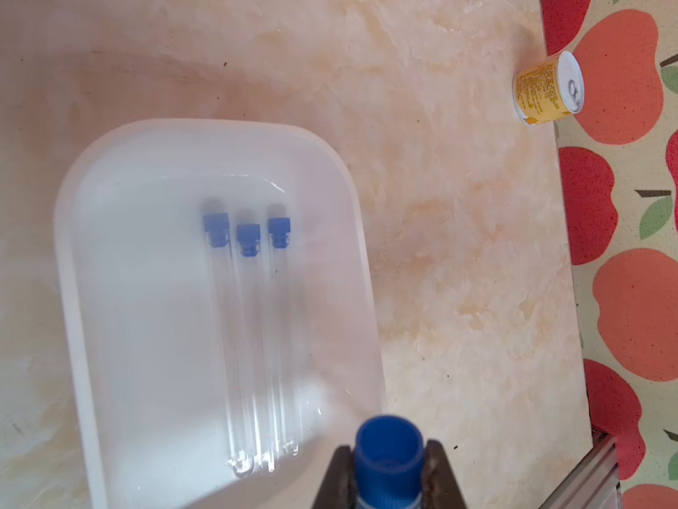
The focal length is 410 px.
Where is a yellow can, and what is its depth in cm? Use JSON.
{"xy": [547, 87], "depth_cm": 52.2}
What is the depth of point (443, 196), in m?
0.44
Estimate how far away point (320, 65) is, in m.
0.35
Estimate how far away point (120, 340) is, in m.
0.23
